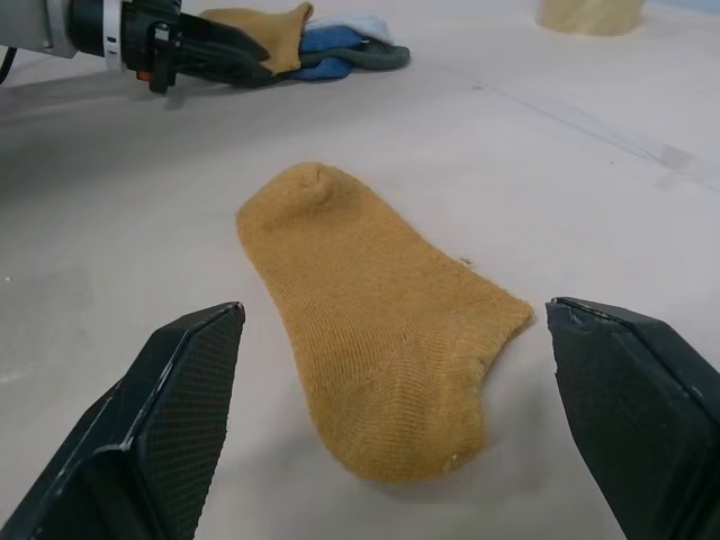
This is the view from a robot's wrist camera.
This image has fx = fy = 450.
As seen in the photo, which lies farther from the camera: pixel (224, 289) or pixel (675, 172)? Pixel (675, 172) sits farther back.
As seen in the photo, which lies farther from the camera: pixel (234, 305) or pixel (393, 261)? Pixel (393, 261) sits farther back.
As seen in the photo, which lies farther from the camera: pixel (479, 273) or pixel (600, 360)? Pixel (479, 273) sits farther back.
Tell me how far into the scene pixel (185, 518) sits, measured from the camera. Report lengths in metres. About 0.068 metres from the camera.
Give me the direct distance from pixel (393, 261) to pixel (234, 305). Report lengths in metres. About 0.104 metres, straight-line.
